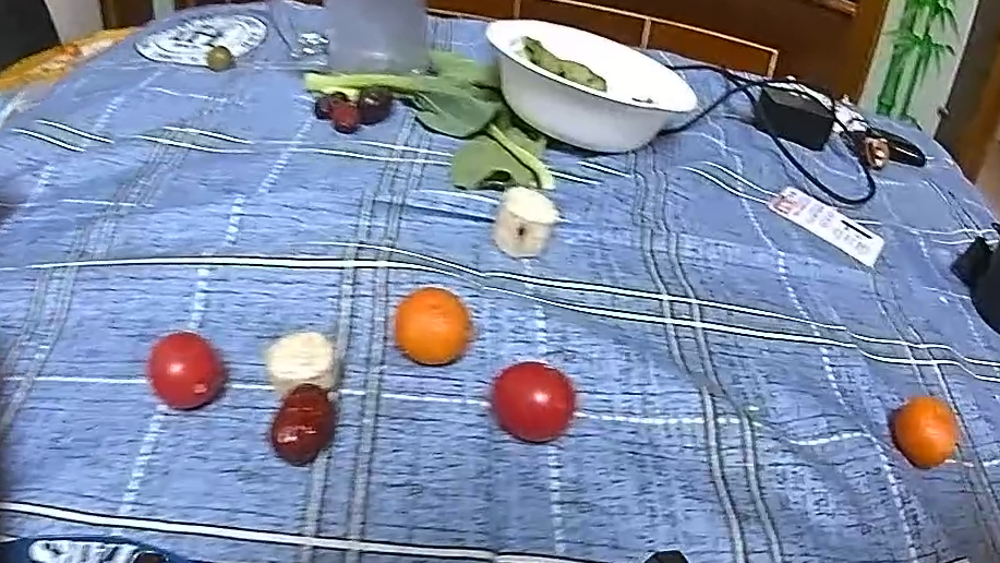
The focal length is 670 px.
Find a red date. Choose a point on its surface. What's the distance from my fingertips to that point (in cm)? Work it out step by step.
Where the fingertips would meet: at (408, 555), depth ~ 13.1 cm
Red date: at (305, 419), depth ~ 23.8 cm
Ahead = object depth - fingertip depth = 23.8 - 13.1 = 10.7 cm
Right of the fingertips ~ -3.7 cm
Down from the fingertips ~ -2.1 cm
Total distance = sqrt(ahead**2 + right**2 + down**2) = sqrt(10.7**2 + (-3.7)**2 + (-2.1)**2) = 11.5 cm
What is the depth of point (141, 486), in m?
0.23
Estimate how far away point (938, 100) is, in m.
0.81
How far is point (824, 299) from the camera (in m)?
0.33
